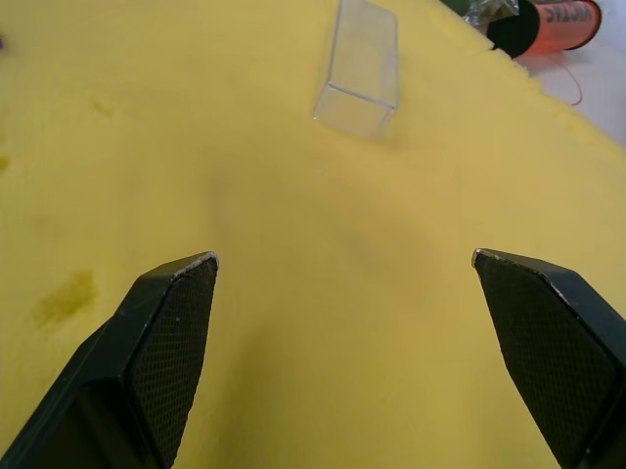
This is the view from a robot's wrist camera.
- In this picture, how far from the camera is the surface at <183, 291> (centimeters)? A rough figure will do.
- 8 cm.
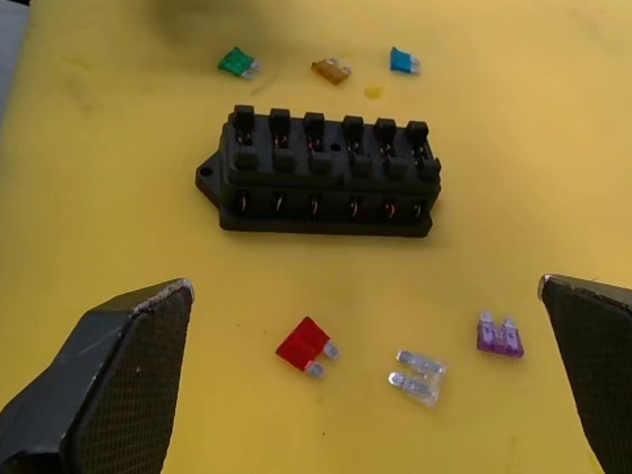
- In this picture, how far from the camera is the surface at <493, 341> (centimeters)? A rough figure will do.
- 20 cm.
